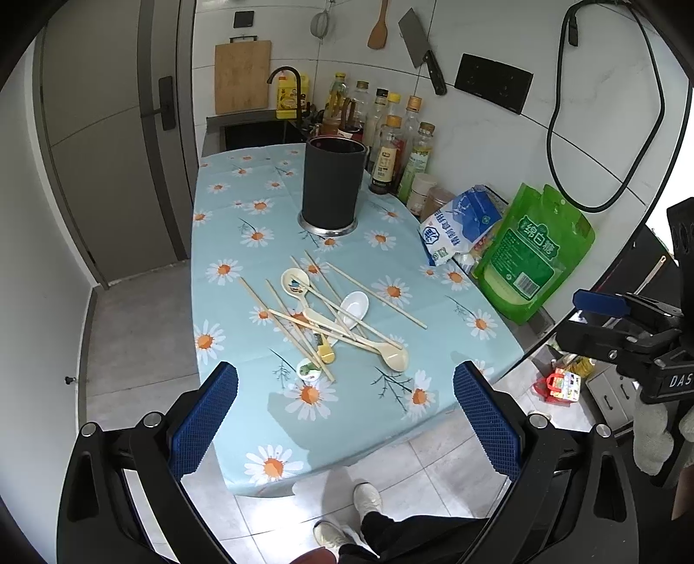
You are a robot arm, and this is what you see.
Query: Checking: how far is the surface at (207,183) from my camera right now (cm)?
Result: 58.5
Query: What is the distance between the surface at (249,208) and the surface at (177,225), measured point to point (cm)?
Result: 113.4
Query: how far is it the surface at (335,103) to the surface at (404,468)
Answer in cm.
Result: 142.6
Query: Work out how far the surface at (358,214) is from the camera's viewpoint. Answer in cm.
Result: 55.7
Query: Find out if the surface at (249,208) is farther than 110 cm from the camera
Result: No
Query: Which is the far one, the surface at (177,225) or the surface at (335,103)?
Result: surface at (177,225)
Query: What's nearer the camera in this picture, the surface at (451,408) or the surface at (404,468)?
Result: surface at (451,408)
